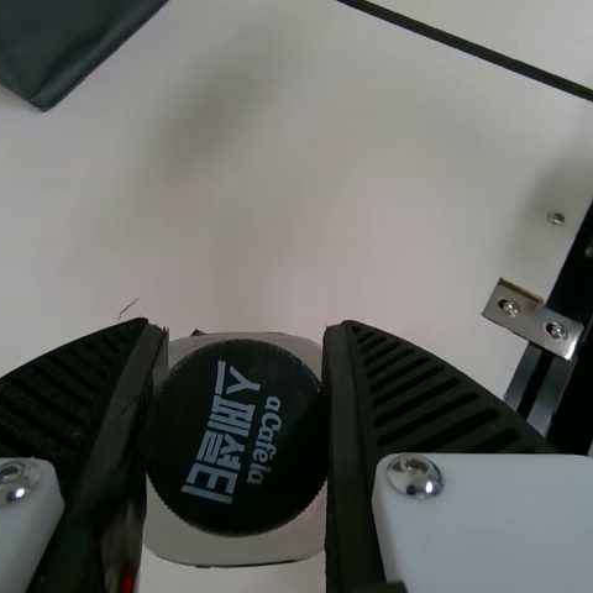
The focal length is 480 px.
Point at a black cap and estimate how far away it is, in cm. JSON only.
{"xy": [237, 420], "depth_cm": 10.0}
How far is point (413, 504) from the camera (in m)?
0.064
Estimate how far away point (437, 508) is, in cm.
6.3
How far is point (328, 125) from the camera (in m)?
0.448
